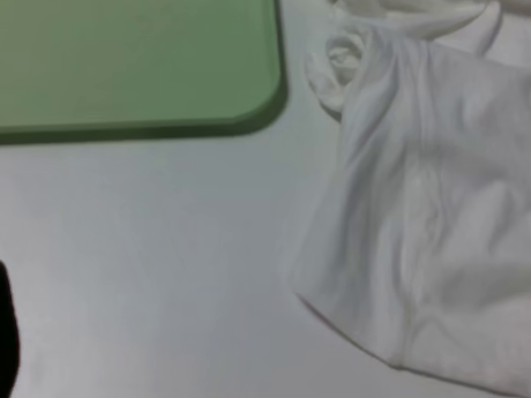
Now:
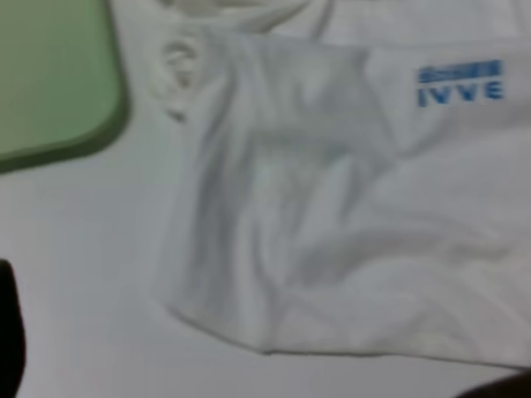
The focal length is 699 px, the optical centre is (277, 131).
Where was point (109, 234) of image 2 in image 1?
[251, 219]
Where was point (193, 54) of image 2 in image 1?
[358, 53]
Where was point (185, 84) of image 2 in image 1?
[345, 82]
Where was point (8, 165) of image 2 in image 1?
[164, 135]
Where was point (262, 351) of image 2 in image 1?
[391, 365]
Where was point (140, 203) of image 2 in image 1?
[284, 193]
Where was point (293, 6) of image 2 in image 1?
[461, 18]
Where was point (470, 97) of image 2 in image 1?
out of view
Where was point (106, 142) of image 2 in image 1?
[259, 128]
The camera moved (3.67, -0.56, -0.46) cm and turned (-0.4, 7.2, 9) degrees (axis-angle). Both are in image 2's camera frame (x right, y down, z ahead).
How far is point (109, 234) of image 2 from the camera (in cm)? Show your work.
Same point in image 1: (251, 219)
Lens distortion: small
Without the rotation = (251, 219) rotated by (0.4, -7.2, -9) degrees = (177, 225)
Shift in x = 177 - 109 = 68 px
Pixels from centre = 177 - 277 = -100 px
Depth = (focal length * move right - pixels from centre * move ahead) / shift = (699 * 3.67 - (-100) * (-0.46)) / 68 = (2565.33 - 46) / 68 = 2519.33 / 68 = 37.0 cm
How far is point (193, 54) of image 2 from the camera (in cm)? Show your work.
Same point in image 1: (358, 53)
Lens distortion: small
Without the rotation = (358, 53) rotated by (0.4, -7.2, -9) degrees = (257, 44)
Shift in x = 257 - 193 = 64 px
Pixels from centre = 257 - 277 = -20 px
Depth = (focal length * move right - pixels from centre * move ahead) / shift = (699 * 3.67 - (-20) * (-0.46)) / 64 = (2565.33 - 9.2) / 64 = 2556.13 / 64 = 39.9 cm
